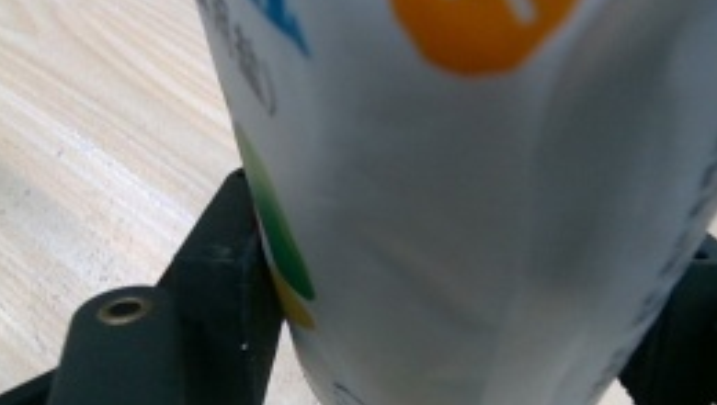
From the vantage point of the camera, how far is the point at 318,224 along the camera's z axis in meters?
0.06

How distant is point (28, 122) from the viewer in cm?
24.9

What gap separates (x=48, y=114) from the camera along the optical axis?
0.836 feet

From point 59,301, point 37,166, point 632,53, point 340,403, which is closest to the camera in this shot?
point 632,53

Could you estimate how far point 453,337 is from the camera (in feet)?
0.21

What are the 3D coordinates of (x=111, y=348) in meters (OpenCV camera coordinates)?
(-0.025, 0.015, 0.063)

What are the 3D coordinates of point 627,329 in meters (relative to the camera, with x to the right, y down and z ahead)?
(0.029, 0.013, 0.064)

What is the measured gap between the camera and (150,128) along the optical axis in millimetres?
265

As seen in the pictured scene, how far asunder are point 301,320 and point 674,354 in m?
0.05

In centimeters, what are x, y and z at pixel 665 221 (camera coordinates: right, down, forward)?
(2.7, 0.2, 5.1)

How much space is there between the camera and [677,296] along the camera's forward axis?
2.88 inches

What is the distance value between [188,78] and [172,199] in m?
0.08

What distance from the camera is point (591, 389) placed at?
73 mm

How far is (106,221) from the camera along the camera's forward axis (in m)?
0.23

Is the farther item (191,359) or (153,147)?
(153,147)

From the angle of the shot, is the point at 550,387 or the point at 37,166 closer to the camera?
the point at 550,387

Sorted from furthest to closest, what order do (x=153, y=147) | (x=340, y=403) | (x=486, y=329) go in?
(x=153, y=147)
(x=340, y=403)
(x=486, y=329)

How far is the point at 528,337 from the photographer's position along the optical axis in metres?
0.06

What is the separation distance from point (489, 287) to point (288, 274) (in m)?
0.03

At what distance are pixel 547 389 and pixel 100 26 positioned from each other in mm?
301

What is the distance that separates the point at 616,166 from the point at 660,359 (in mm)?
43
